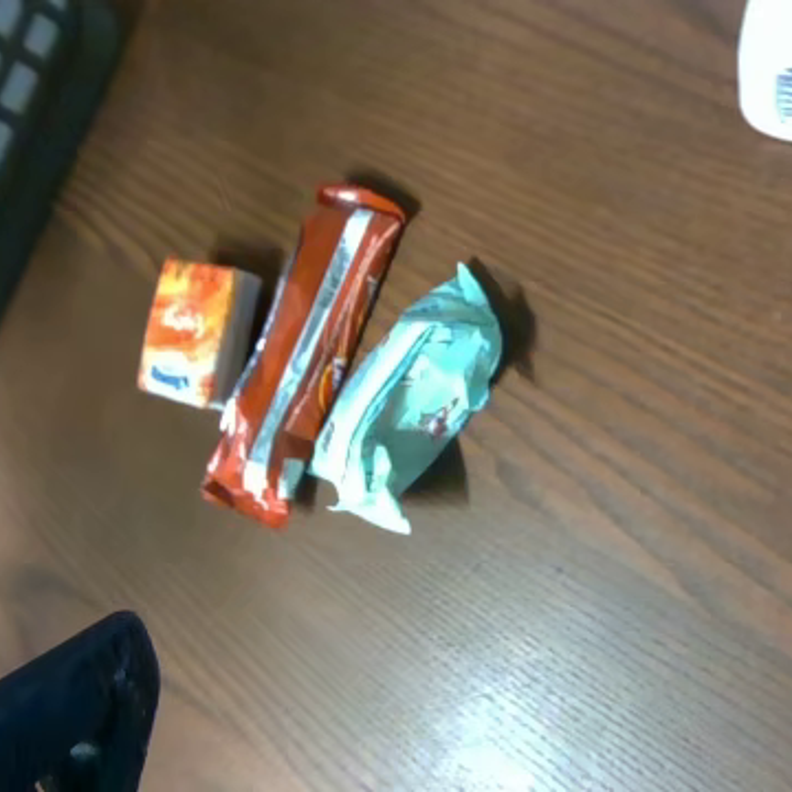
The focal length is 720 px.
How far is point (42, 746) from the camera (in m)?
0.072
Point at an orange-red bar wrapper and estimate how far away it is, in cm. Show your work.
Pixel: (295, 370)
Opposite edges: (236, 510), (366, 192)
Apparent size = sqrt((366 - 236)**2 + (510 - 192)**2) = 344 px
Real size ~ 16.9 cm
Depth = focal length * real size / apparent size = 720 * 16.9 / 344 = 35.4 cm
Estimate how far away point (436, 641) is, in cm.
32.5
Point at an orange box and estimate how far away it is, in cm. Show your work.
Pixel: (207, 293)
Opposite edges: (182, 401), (214, 264)
Apparent size = sqrt((214 - 182)**2 + (401 - 264)**2) = 141 px
Real size ~ 7.2 cm
Depth = focal length * real size / apparent size = 720 * 7.2 / 141 = 36.8 cm
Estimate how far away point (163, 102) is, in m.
0.443
